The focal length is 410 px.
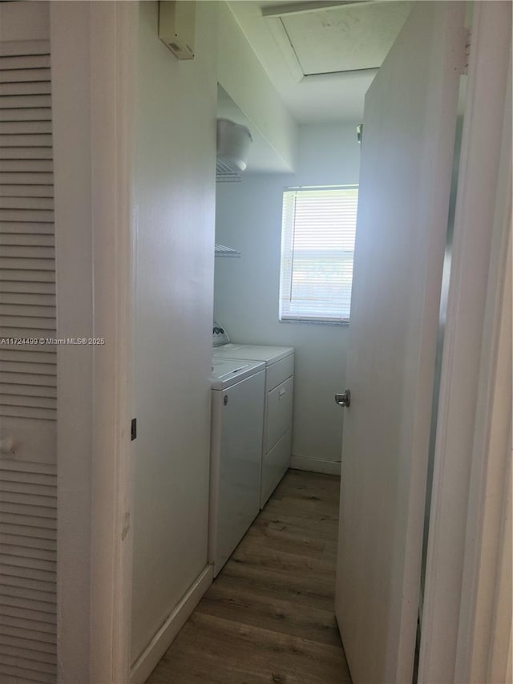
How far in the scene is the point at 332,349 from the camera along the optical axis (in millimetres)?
3094

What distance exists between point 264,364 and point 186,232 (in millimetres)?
1096

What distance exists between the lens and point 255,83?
2.13 m

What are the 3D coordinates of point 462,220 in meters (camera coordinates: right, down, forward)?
(0.38, -0.22, 0.75)

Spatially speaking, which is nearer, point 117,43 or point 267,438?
point 117,43

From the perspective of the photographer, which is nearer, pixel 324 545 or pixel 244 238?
pixel 324 545

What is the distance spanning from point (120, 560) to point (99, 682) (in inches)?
11.2

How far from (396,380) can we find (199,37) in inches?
53.9

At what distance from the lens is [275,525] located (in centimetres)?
238

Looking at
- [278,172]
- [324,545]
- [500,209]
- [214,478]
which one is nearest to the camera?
[500,209]

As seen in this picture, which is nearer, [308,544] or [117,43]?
[117,43]

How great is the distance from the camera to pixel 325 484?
2.98m

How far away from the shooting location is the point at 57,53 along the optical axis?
0.83 m

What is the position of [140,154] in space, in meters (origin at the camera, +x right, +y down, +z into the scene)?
(-0.32, -0.52, 1.13)

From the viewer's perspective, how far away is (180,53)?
1.29 meters

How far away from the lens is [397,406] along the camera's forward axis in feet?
3.34

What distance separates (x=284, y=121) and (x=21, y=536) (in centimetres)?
268

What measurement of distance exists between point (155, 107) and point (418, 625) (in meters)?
1.56

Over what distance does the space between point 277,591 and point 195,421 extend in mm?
887

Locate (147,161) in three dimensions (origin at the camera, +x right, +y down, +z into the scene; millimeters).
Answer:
(-313, -519, 1177)

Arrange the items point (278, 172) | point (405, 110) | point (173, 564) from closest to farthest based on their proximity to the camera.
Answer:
1. point (405, 110)
2. point (173, 564)
3. point (278, 172)

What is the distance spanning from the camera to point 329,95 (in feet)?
8.30

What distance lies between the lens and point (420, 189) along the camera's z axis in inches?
36.4
